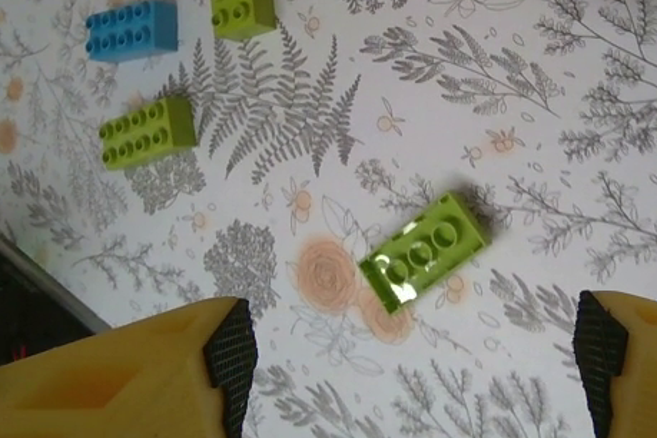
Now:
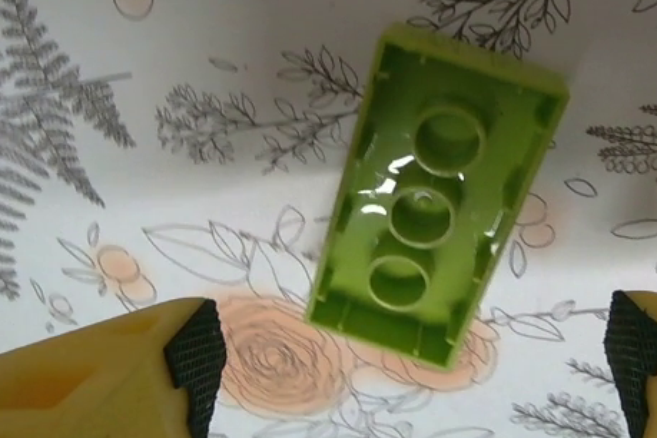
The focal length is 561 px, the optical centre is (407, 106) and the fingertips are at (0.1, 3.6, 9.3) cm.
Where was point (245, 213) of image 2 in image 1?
[362, 215]
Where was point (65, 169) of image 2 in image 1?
[316, 156]
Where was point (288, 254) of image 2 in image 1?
[365, 240]
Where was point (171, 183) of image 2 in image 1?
[346, 187]
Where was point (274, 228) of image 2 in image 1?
[368, 227]
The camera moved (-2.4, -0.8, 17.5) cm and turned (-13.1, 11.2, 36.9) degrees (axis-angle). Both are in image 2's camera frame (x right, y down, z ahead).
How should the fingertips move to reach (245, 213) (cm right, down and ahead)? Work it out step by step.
Same point in image 1: (362, 215)
Lens distortion: small
Corrected for the turn = (362, 215) rotated by (13.1, -11.2, -36.9) degrees = (294, 134)
Disparity in y = 134 - 213 = -79 px
Pixels from centre = 134 - 106 = 28 px
Depth = (focal length * move down - pixels from centre * move ahead) / disparity = (561 * (-0.8) - 28 * 17.5) / (-79) = (-448.8 - 490) / (-79) = -938.8 / (-79) = 11.9 cm
Right of the camera = (x - centre x) * depth / focal length = (245 - 407) * 11.9 / 561 = -3.4 cm
Down from the camera = (y - centre y) * depth / focal length = (213 - 106) * 11.9 / 561 = 2.3 cm
Offset = (right, down, depth) - fingertips = (-3.4, 2.3, 11.9) - (0.1, 3.6, 9.3) = (-3.5, -1.3, 2.6) cm
Between the fingers? no
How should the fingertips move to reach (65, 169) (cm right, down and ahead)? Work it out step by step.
Same point in image 1: (316, 156)
Lens distortion: small
Corrected for the turn = (316, 156) rotated by (13.1, -11.2, -36.9) degrees = (217, 117)
Disparity in x = 217 - 65 = 152 px
Pixels from centre = 217 - 407 = -190 px
Depth = (focal length * move right - pixels from centre * move ahead) / disparity = (561 * (-2.4) - (-190) * 17.5) / 152 = (-1346.4 - (-3325)) / 152 = 1978.6 / 152 = 13.0 cm
Right of the camera = (x - centre x) * depth / focal length = (65 - 407) * 13.0 / 561 = -7.9 cm
Down from the camera = (y - centre y) * depth / focal length = (169 - 106) * 13.0 / 561 = 1.5 cm
Offset = (right, down, depth) - fingertips = (-7.9, 1.5, 13.0) - (0.1, 3.6, 9.3) = (-8.0, -2.1, 3.7) cm
Between the fingers? no
